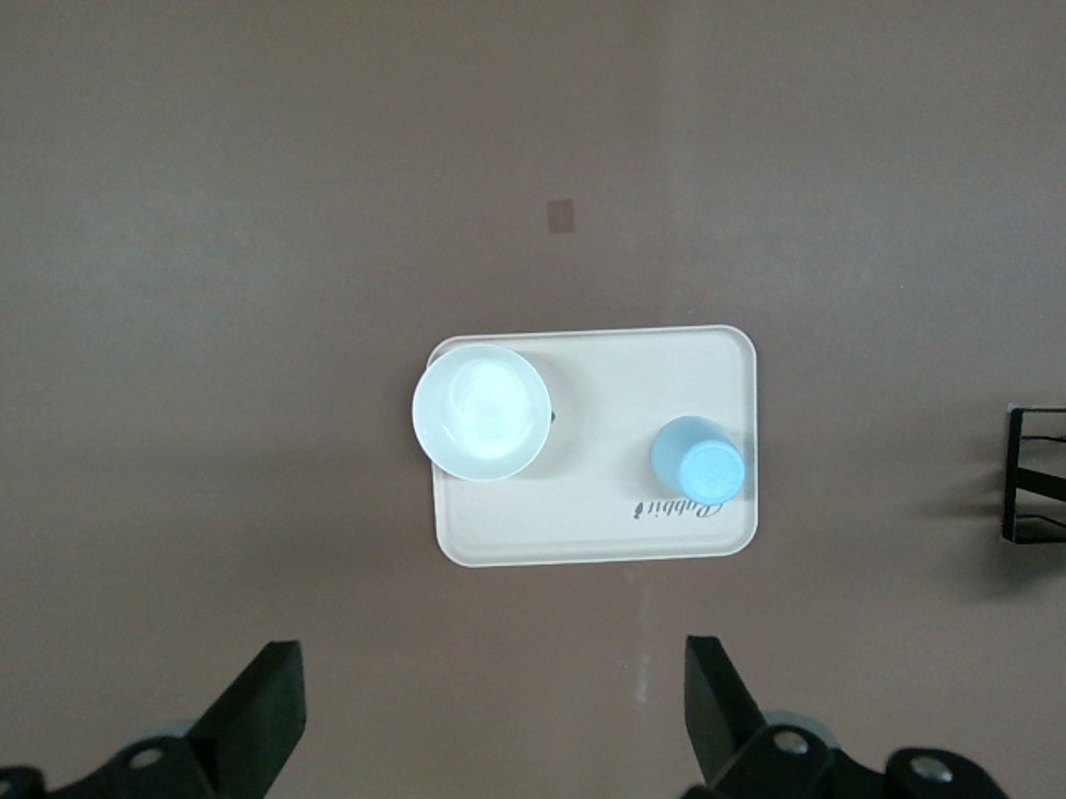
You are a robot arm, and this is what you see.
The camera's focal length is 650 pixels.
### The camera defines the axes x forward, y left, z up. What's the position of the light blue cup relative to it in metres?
(0.523, -0.130, -0.049)

